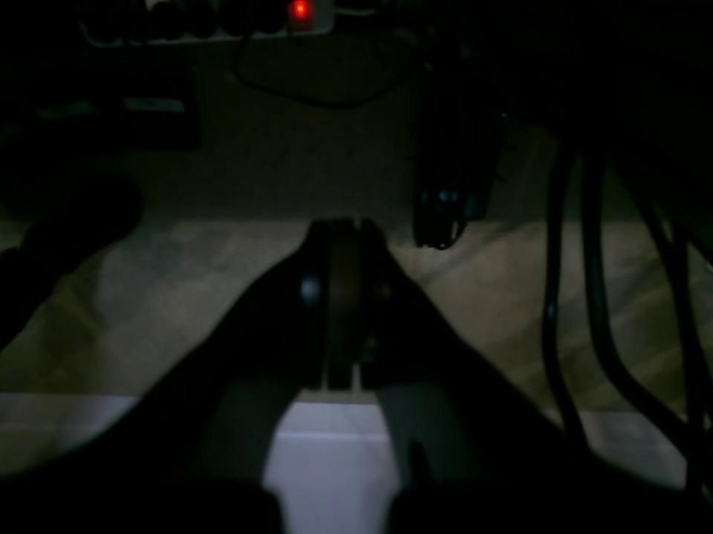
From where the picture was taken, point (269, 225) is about 26.6 inches away.
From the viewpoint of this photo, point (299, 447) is 34.6 inches away.
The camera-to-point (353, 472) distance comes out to 33.9 inches.
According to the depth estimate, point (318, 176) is 24.6 inches from the camera.
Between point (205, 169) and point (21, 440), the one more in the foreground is point (205, 169).
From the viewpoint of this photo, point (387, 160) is 24.0 inches away.
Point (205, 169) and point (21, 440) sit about 32.4 inches from each other.
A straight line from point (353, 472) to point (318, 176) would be 24.8 inches long.
